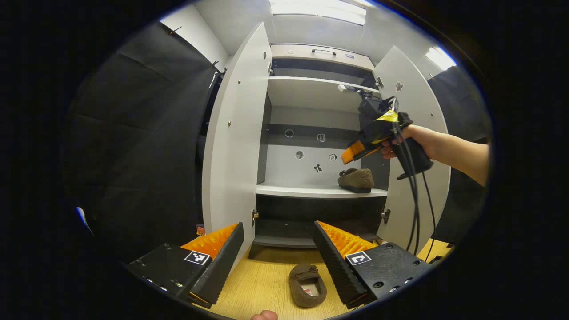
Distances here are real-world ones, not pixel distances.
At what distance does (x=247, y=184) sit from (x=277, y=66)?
2.029ft

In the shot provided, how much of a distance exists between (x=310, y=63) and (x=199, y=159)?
0.948 m

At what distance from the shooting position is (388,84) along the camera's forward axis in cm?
34.5

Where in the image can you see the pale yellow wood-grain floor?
(266,280)

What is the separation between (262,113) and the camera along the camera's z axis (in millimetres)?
434

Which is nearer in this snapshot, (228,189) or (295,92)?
(228,189)

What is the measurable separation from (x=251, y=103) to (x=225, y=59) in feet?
6.658

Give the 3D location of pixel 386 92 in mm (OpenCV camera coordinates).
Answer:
(399, -304, 377)

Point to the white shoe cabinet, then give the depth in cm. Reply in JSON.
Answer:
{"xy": [231, 146], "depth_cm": 23.0}

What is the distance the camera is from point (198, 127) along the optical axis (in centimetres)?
84.7

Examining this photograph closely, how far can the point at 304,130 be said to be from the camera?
0.713 meters

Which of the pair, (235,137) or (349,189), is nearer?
(235,137)

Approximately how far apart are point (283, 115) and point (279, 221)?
23.19 inches

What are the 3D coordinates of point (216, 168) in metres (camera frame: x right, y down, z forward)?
(-0.092, 0.011, 0.182)

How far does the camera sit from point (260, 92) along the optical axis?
386mm

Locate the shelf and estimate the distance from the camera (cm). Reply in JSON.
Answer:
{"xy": [320, 191], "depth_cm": 43.6}

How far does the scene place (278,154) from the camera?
726mm

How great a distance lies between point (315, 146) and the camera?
0.714m

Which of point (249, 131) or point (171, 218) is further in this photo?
point (171, 218)

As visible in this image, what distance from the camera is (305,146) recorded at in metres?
0.717
